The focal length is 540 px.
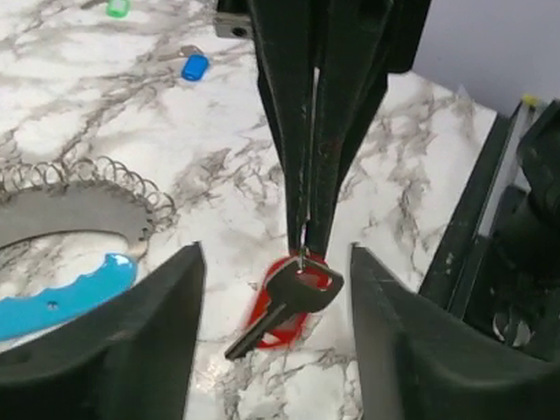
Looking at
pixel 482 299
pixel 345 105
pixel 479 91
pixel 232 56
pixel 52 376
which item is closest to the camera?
pixel 52 376

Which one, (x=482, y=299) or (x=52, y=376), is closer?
(x=52, y=376)

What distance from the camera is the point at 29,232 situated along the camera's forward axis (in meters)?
0.387

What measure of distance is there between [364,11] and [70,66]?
461mm

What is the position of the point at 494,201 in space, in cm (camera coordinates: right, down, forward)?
(21.7, -0.9, 53.4)

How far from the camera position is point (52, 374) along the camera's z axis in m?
0.066

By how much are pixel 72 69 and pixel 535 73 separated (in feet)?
1.807

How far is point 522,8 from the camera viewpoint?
0.631 meters

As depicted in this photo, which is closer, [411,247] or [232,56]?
[411,247]

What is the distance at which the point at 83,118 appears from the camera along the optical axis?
19.06 inches

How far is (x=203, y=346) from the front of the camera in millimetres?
355

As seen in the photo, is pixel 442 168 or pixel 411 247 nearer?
pixel 411 247

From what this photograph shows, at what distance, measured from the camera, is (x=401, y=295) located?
0.349 feet

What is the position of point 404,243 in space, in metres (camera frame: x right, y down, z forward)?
(0.107, 0.029, 0.461)

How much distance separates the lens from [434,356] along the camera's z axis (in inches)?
2.99

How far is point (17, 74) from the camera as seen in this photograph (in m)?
0.508

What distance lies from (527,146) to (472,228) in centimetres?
11.0

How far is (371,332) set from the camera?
0.112 metres

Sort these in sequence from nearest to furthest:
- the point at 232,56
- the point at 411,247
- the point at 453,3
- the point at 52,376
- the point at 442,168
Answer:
the point at 52,376 → the point at 411,247 → the point at 442,168 → the point at 232,56 → the point at 453,3

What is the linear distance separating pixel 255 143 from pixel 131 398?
0.436 metres

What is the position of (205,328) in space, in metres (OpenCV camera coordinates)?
(-0.050, 0.079, 0.365)

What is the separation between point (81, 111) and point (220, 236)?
186 millimetres

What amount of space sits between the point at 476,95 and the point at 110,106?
0.482 m
